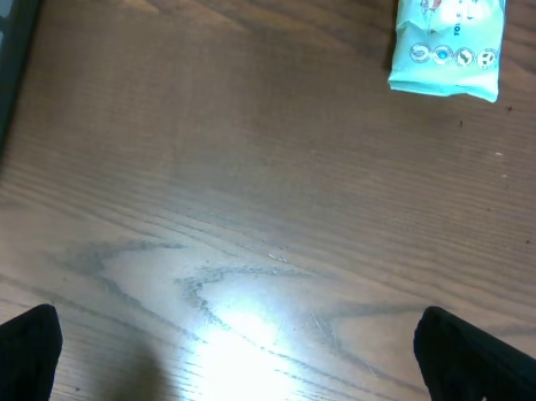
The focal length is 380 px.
<question>The gripper should point straight at the packet. How far must it move in each in-plane direction?</question>
<answer>6 in right and 3 in up, roughly.</answer>
<question>Project the fingertip-to-packet vector onto the approach axis: how long is it?</question>
<answer>8 in along the approach axis.</answer>
